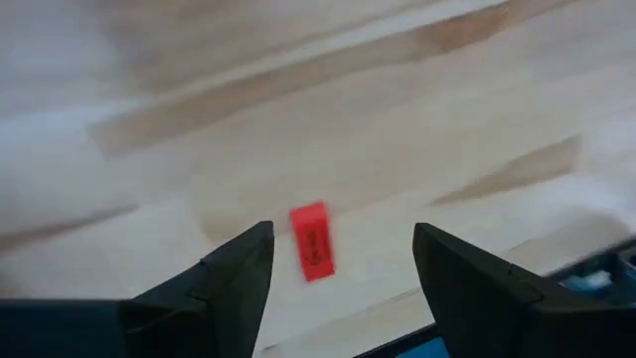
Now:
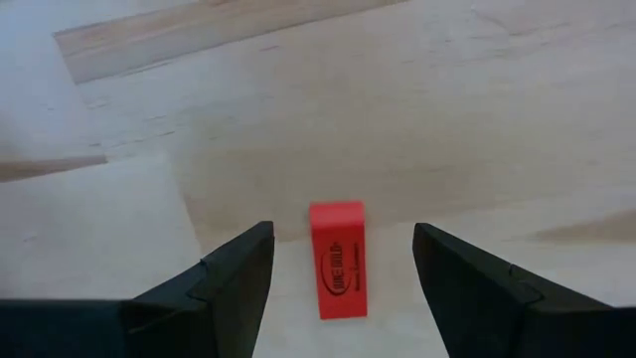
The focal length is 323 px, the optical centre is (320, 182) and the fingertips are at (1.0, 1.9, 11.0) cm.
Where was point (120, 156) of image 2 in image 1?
[147, 200]
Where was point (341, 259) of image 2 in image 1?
[316, 242]
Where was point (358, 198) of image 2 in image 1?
[320, 200]
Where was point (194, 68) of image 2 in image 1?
[202, 134]
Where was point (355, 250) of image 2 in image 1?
[323, 234]
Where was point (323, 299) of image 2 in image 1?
[305, 269]
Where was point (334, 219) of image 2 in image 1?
[308, 217]
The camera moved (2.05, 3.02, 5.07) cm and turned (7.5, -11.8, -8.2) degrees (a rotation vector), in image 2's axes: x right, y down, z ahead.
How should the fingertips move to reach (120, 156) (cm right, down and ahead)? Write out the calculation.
Match in image 1: (147, 200)
Lens distortion: small
Corrected for the turn = (147, 200) rotated by (-7.5, 11.8, 8.2) degrees = (220, 221)
Disparity in x = 220 - 120 = 100 px
Pixels from centre = 220 - 320 = -100 px
Depth = (focal length * move right - pixels from centre * move ahead) / disparity = (323 * 2.05 - (-100) * 5.07) / 100 = (662.15 - (-507)) / 100 = 1169.15 / 100 = 11.7 cm
Right of the camera = (x - centre x) * depth / focal length = (120 - 320) * 11.7 / 323 = -7.2 cm
Down from the camera = (y - centre y) * depth / focal length = (156 - 182) * 11.7 / 323 = -0.9 cm
Offset = (right, down, depth) - fingertips = (-7.2, -0.9, 11.7) - (1.0, 1.9, 11.0) = (-8.2, -2.8, 0.7) cm
Between the fingers? no
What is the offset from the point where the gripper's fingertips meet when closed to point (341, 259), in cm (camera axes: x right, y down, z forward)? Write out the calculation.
Match in image 1: (316, 242)
Lens distortion: small
Corrected for the turn = (316, 242) rotated by (-7.5, 11.8, 8.2) degrees = (372, 292)
Disparity in y = 292 - 259 = 33 px
Pixels from centre = 292 - 182 = 110 px
Depth = (focal length * move down - pixels from centre * move ahead) / disparity = (323 * 3.02 - 110 * 5.07) / 33 = (975.46 - 557.7) / 33 = 417.76 / 33 = 12.7 cm
Right of the camera = (x - centre x) * depth / focal length = (341 - 320) * 12.7 / 323 = 0.8 cm
Down from the camera = (y - centre y) * depth / focal length = (259 - 182) * 12.7 / 323 = 3.0 cm
Offset = (right, down, depth) - fingertips = (0.8, 3.0, 12.7) - (1.0, 1.9, 11.0) = (-0.2, 1.1, 1.7) cm
Between the fingers? maybe
